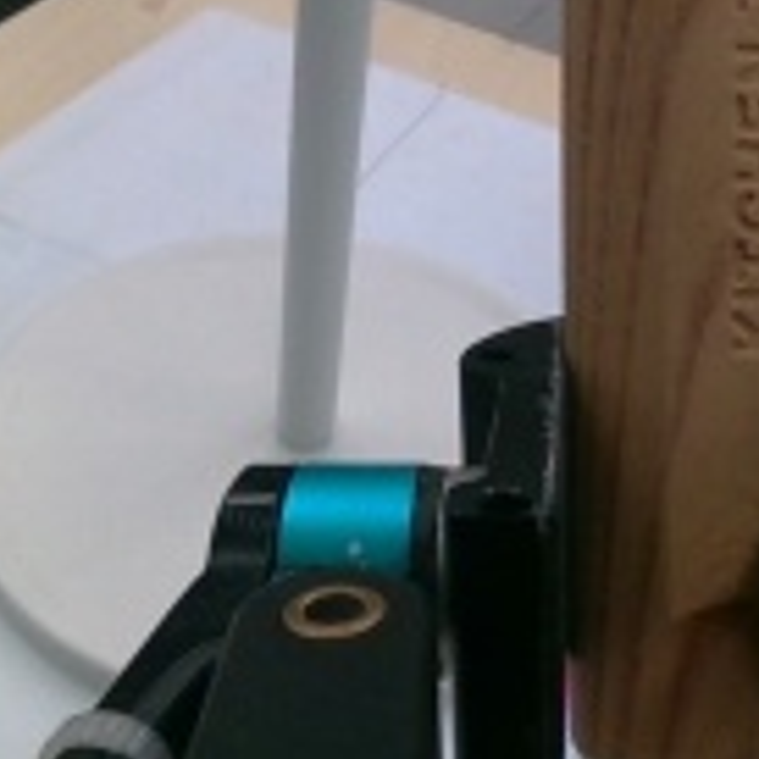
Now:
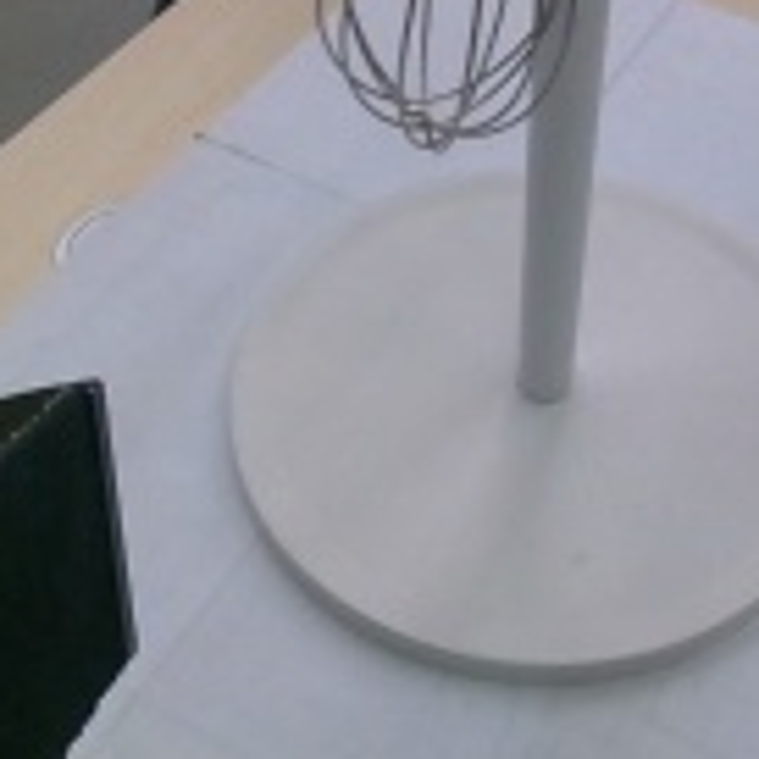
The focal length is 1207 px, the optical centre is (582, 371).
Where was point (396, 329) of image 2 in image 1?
[147, 379]
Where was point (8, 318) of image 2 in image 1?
out of view
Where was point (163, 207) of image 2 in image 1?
out of view
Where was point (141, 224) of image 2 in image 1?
out of view
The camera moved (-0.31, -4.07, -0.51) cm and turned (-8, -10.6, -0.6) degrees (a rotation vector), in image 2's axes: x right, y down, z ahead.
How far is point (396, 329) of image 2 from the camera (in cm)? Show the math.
Match in image 1: (147, 379)
Lens distortion: small
With the camera's turn undone = (147, 379) rotated by (8, 10.6, 0.6) degrees = (385, 209)
Shift in y = 209 − 329 = -120 px
Pixels from centre = 209 − 371 = -162 px
Depth = (focal length × move down − pixels from centre × move ahead) ÷ shift = (1207 × (-4.07) − (-162) × (-0.51)) ÷ (-120) = (-4912.49 − 82.62) ÷ (-120) = -4995.11 ÷ (-120) = 41.6 cm
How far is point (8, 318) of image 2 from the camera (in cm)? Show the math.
Match in image 1: out of view, so can't triangulate
Depth by eye ≈ 42.1 cm
